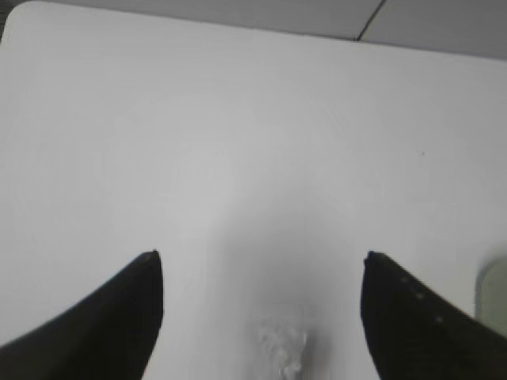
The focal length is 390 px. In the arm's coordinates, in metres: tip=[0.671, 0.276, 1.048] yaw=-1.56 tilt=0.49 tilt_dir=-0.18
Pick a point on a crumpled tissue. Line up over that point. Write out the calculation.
Crumpled tissue: at (283, 348)
Going straight down, the gripper lands at: (231, 243)
Error right in the image ~ 0.047 m
Error up in the image ~ -0.093 m
Image right, in the arm's axes = (cos(yaw), sin(yaw)) = (cos(-1.56), sin(-1.56)) = (0.011, -1.000)
Image up, in the arm's axes = (-sin(yaw), cos(yaw)) = (1.000, 0.011)
Move = error right * image right + error up * image up = 0.047 * (0.011, -1.000) + (-0.093) * (1.000, 0.011) = (-0.092, -0.048) m
Goal = tip + move = (0.671, 0.276) + (-0.092, -0.048) = (0.579, 0.228) m
Length of the move = sqrt((-0.092)**2 + (-0.048)**2) = 0.104 m
Lined up already (within 0.02 m)? 0.104 >= 0.02, so no
